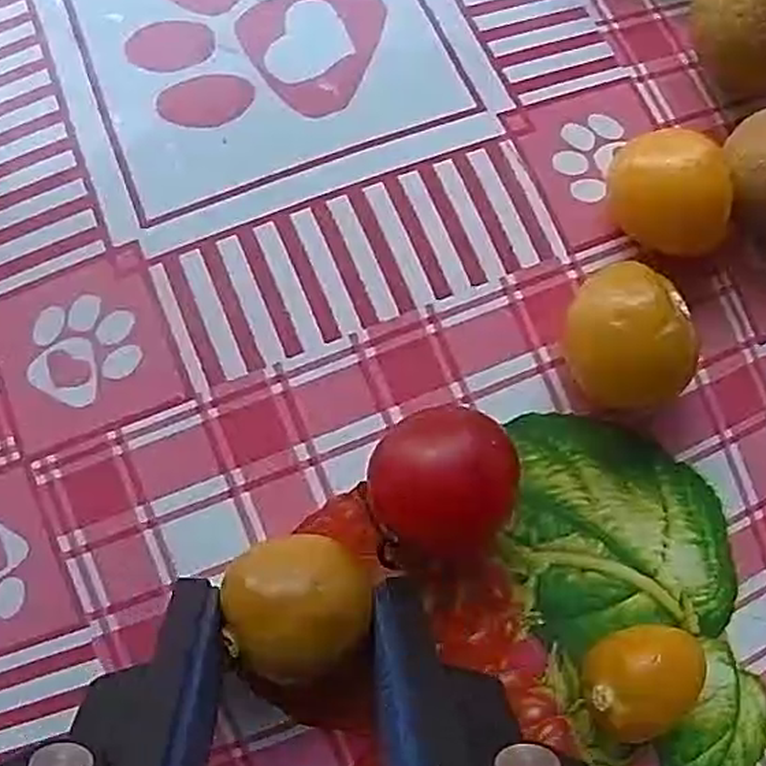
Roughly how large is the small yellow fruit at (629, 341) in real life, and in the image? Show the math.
Real size ≈ 2.3 cm
Edges: (629, 261), (629, 408)
Size in the image = 408 - 261 = 147 px
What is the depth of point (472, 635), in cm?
12.9
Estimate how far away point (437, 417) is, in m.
0.120
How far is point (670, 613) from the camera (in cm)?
13.0
